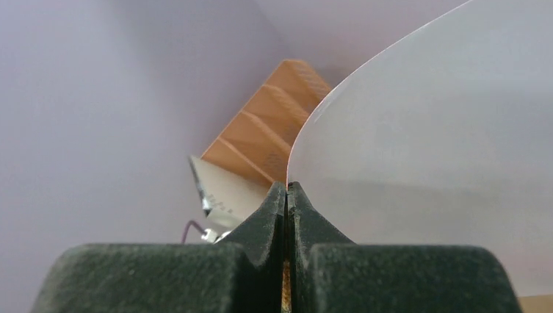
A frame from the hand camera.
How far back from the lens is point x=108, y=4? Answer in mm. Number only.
621
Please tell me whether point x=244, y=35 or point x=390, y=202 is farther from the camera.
point x=244, y=35
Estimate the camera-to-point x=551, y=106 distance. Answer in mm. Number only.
144
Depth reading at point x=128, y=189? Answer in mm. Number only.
703
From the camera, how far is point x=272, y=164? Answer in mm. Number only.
767
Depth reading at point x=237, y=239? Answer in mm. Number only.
82
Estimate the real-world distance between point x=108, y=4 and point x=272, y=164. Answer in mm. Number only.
465
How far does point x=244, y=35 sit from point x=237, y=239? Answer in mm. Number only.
771
